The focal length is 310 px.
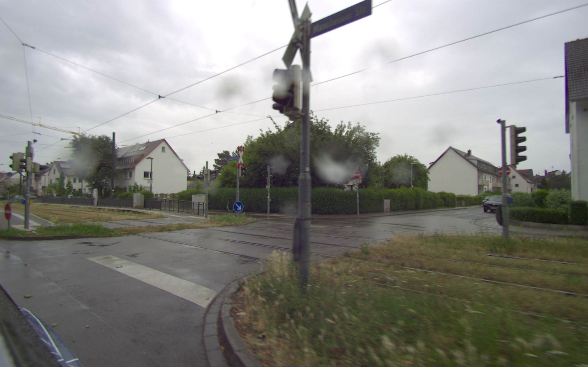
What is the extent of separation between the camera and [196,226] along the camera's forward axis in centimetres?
1401

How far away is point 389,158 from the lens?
39644mm

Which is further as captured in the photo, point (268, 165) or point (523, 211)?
point (268, 165)

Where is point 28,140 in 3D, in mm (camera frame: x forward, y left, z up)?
(13302, 11359, 1763)

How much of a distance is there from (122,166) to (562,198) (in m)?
63.6

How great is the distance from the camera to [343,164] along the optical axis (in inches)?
992

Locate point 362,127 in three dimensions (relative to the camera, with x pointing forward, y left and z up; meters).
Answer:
(25.17, -6.03, 4.44)

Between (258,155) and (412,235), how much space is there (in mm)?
19960

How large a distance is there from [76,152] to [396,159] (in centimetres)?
5403

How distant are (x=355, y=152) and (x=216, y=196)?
1443cm

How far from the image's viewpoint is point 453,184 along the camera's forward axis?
6689cm

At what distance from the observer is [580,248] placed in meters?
7.51

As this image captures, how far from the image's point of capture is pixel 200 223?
50.0 feet

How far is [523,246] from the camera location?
27.2 feet

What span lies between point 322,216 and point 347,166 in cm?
548

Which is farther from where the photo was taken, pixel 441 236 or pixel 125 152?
pixel 125 152

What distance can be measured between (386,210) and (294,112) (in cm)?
2380

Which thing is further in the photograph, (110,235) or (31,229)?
(31,229)

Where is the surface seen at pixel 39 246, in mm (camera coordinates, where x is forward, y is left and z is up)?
(8092, 6621, -1641)

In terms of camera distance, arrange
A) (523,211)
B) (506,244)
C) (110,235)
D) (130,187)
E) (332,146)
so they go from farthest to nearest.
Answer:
(130,187) → (332,146) → (523,211) → (110,235) → (506,244)

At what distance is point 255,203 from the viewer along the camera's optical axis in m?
26.9

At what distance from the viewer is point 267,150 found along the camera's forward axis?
2531cm

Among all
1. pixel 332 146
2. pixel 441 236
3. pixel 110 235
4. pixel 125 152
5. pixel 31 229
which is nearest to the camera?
pixel 441 236
